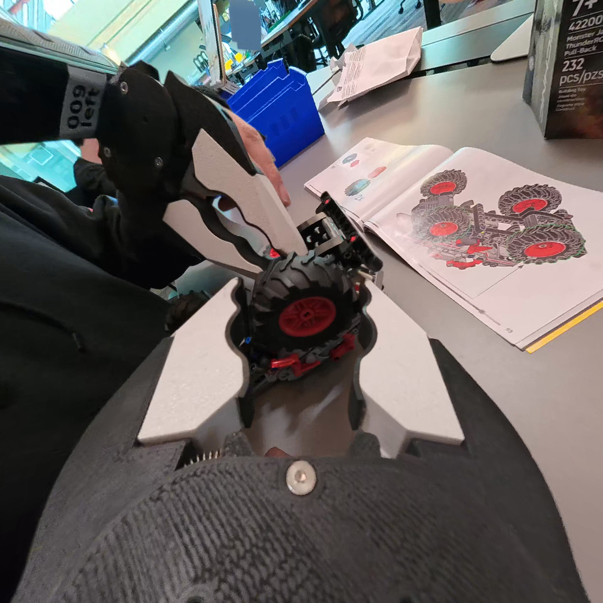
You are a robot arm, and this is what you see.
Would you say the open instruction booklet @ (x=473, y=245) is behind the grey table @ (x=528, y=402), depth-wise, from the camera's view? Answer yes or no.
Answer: yes
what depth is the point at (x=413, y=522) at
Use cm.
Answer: approximately 4.4 cm
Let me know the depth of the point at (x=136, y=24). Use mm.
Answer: approximately 4147 mm
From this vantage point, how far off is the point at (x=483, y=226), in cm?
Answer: approximately 21.5 cm
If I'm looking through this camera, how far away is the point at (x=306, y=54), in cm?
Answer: approximately 315.9 cm
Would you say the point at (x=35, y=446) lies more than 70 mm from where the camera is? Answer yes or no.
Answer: yes
